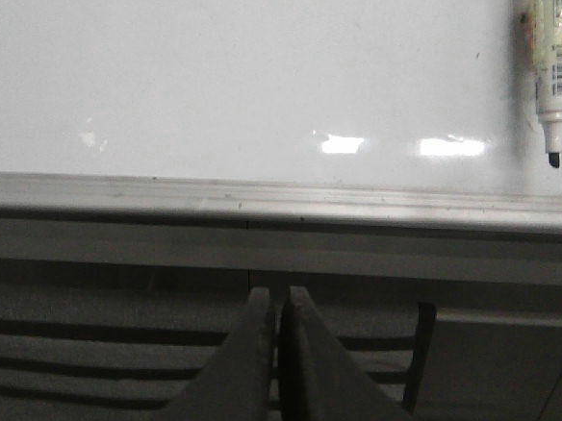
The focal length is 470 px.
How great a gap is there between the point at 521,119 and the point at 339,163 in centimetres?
10.0

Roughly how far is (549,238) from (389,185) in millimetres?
91

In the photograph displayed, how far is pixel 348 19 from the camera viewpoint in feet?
0.836

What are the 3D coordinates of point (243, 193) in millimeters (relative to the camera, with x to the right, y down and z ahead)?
(-21, -9, 264)

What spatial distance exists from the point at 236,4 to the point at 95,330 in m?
0.264

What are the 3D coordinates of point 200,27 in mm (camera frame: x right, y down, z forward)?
(-44, -101, 259)

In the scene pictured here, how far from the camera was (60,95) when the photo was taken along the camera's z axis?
0.266 metres

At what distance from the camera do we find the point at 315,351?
8.5 centimetres

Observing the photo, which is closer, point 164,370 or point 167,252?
point 167,252

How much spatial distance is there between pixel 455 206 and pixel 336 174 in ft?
0.217

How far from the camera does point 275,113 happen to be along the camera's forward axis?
0.857ft

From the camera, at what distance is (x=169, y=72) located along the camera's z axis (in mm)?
262

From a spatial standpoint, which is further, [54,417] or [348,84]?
[54,417]

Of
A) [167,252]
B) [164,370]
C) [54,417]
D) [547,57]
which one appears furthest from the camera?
[54,417]

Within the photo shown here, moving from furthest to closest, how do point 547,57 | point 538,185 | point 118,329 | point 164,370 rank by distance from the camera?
point 164,370
point 118,329
point 538,185
point 547,57

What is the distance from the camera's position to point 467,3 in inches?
9.90

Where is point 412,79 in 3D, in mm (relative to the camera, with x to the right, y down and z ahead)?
(71, -71, 256)

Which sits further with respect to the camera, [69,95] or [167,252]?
[167,252]

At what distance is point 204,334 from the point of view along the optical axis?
37.0cm

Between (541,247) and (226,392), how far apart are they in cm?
25.1

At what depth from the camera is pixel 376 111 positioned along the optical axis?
0.848ft

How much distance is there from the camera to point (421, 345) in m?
0.381

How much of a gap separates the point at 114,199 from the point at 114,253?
44 mm
